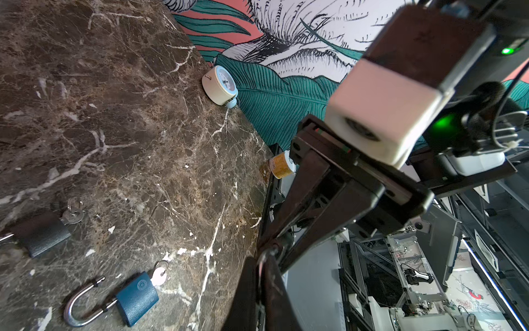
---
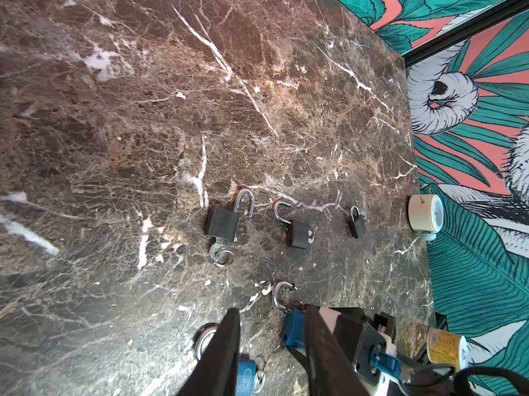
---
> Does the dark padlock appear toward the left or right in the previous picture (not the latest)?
left
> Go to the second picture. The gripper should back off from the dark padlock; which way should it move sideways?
left
